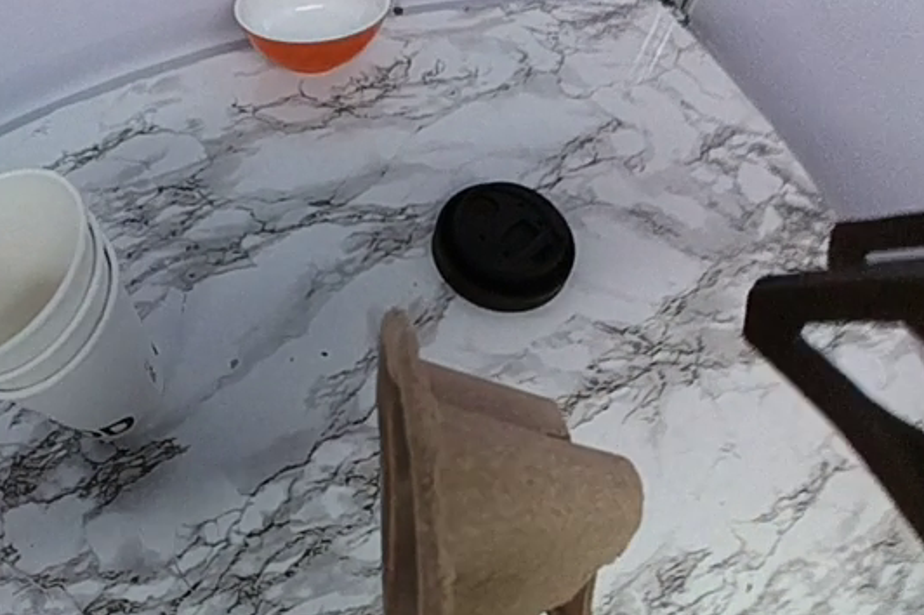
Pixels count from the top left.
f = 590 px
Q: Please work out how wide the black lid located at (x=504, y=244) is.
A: 3.4 in.
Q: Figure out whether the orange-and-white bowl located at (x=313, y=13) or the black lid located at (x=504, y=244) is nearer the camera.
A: The black lid.
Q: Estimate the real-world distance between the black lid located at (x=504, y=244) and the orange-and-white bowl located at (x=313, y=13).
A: 10.5 in.
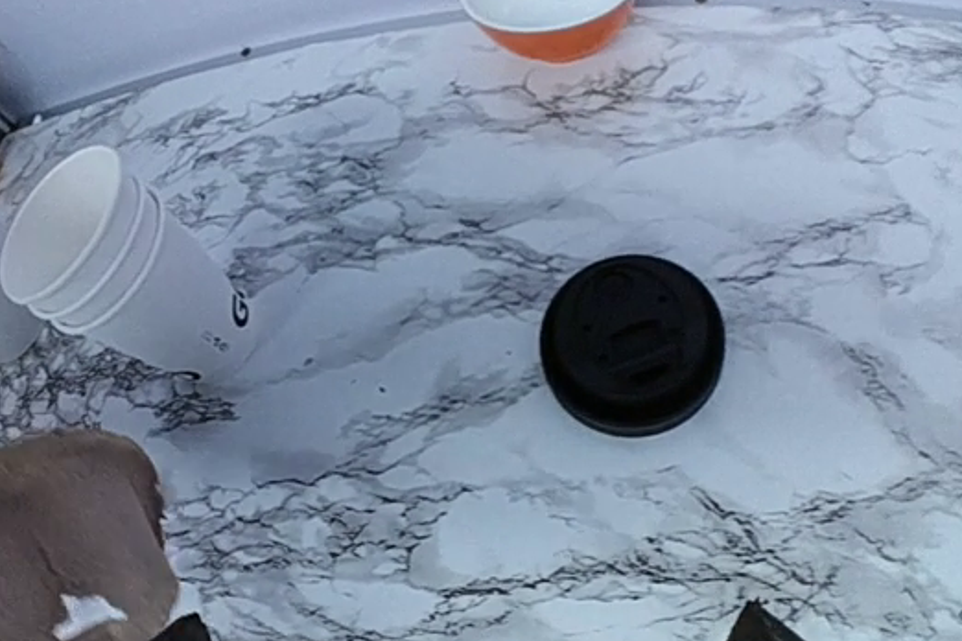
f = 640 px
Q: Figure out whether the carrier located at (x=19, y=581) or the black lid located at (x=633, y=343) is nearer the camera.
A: The carrier.
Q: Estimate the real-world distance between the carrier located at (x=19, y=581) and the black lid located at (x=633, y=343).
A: 9.9 in.
